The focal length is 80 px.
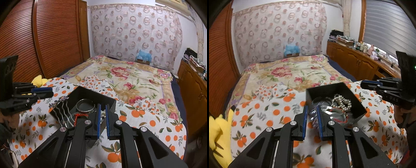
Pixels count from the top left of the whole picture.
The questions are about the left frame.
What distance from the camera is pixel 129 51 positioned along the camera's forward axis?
5.639 ft

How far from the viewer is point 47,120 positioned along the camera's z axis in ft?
0.666

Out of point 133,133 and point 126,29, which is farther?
point 126,29

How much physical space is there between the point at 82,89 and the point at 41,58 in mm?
811

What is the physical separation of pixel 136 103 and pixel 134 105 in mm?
21

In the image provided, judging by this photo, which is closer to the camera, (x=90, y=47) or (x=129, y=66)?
(x=129, y=66)

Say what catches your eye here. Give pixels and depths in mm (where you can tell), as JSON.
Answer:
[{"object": "comb", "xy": [58, 101]}, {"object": "pearls", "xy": [102, 113], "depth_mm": 210}, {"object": "silver bangle", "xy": [85, 107]}, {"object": "box", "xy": [90, 93], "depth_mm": 229}, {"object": "louvered wardrobe", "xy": [38, 38]}]

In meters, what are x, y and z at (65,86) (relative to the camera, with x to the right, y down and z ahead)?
(-0.168, -0.002, 0.333)

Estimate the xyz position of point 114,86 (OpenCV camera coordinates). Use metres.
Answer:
(0.107, -0.009, 0.760)

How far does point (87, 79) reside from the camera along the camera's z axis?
799 millimetres

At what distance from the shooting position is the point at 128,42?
5.223 ft

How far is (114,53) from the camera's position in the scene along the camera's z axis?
1.916 meters

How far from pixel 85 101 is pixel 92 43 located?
2.192m

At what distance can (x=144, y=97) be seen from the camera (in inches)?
24.60

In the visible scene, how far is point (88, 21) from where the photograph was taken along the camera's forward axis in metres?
1.582

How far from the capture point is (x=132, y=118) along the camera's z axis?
8.11 inches

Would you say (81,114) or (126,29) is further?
(126,29)

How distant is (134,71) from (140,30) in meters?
1.142
